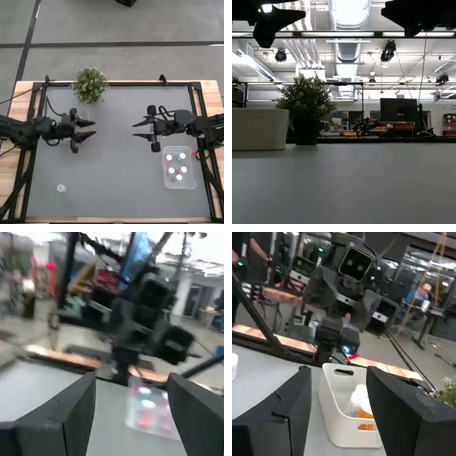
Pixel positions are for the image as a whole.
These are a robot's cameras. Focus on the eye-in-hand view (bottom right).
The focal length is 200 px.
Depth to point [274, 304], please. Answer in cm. approximately 168.2 cm
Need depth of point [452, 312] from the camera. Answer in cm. approximately 457.8 cm
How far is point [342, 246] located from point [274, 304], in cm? approximately 146.4 cm
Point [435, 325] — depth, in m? approximately 4.724 m
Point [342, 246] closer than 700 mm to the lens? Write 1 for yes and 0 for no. 1
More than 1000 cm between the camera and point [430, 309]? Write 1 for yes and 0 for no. 0
